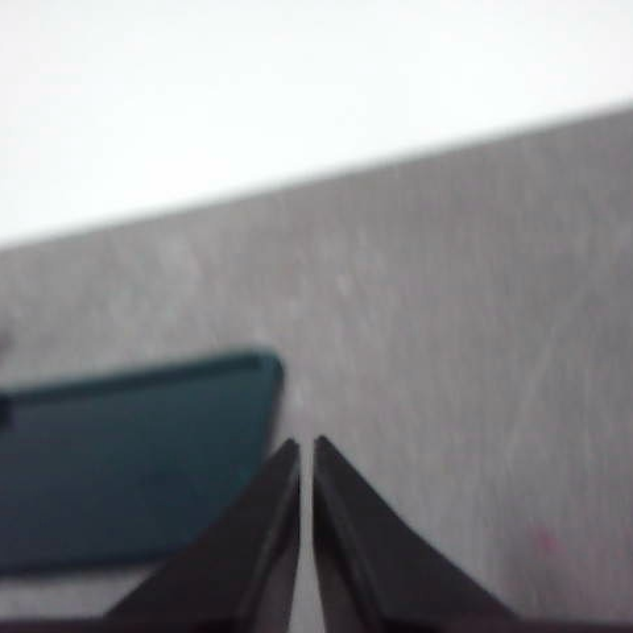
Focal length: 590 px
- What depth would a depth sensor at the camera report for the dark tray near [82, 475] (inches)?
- approximately 14.4 inches
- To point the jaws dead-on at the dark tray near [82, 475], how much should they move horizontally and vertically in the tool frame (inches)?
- 5.3 inches left and 6.0 inches down
